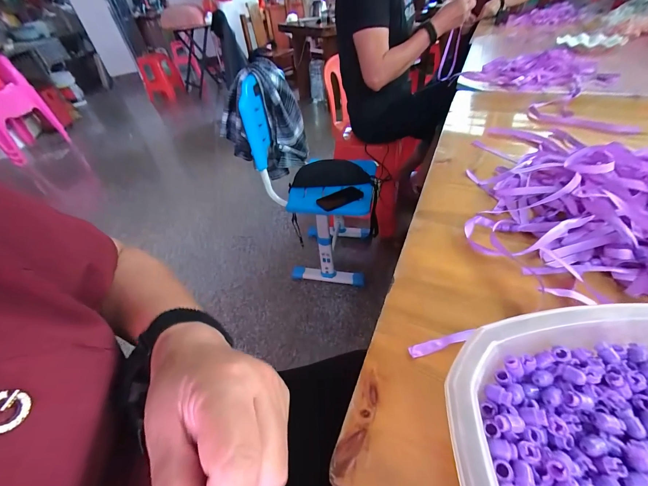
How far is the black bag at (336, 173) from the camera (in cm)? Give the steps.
Endpoints: (292, 183), (371, 179)
True size ≈ 30.8 cm
Size in the image = √((371 - 292)² + (183 - 179)²) = 79 px
Focal length ≈ 280 px
Distance from the camera = focal length × true size / size in the image = 280 × 30.8 / 79 = 109.2 cm
